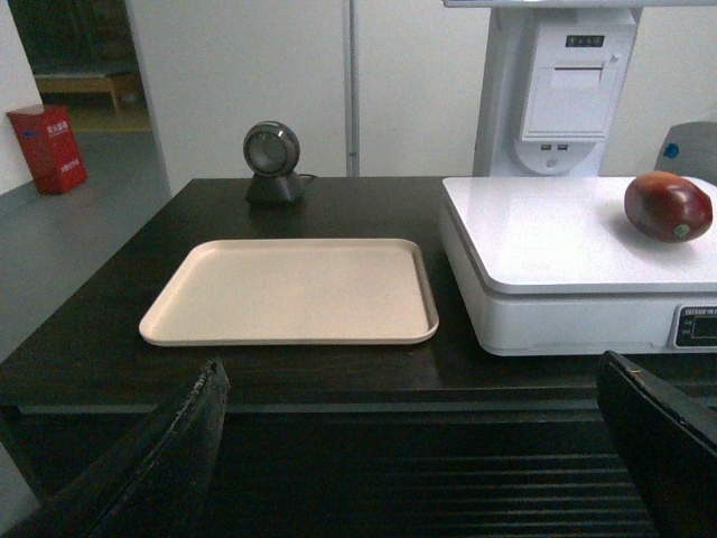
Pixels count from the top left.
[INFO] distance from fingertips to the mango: 15.9 inches
